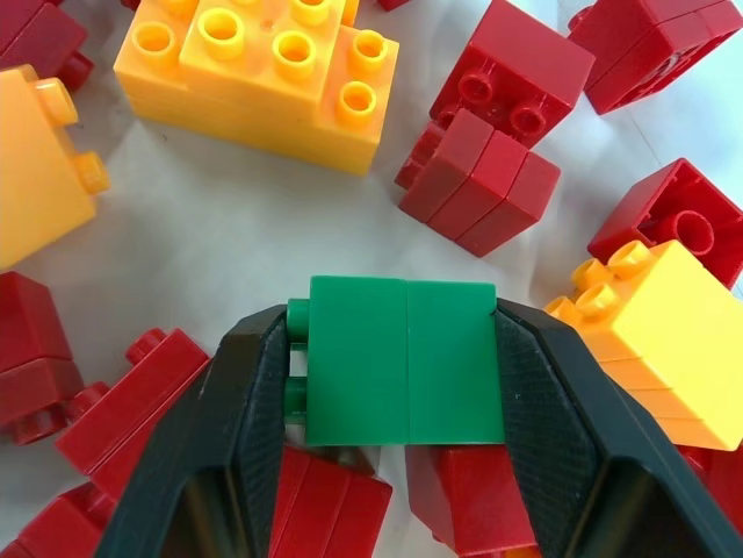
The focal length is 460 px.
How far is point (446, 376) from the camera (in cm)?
9.2
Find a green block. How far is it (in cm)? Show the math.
Position in the image: (453, 357)
Edge pixels: (454, 283), (456, 443)
Apparent size = sqrt((456 - 454)^2 + (443 - 283)^2) = 160 px
True size ≈ 3.2 cm
Depth = focal length * true size / apparent size = 460 * 3.2 / 160 = 9.2 cm
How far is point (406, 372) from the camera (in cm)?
9.1
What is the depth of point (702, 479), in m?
0.106
